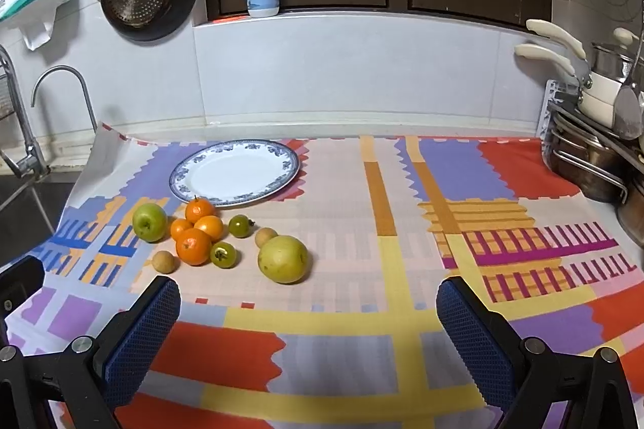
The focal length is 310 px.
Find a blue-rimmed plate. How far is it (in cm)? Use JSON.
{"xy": [232, 173], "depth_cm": 51.2}
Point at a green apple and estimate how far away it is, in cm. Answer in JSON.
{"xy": [150, 221], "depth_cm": 35.0}
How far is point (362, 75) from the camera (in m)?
0.542
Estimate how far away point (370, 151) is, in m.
0.561
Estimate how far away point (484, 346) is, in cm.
7.1
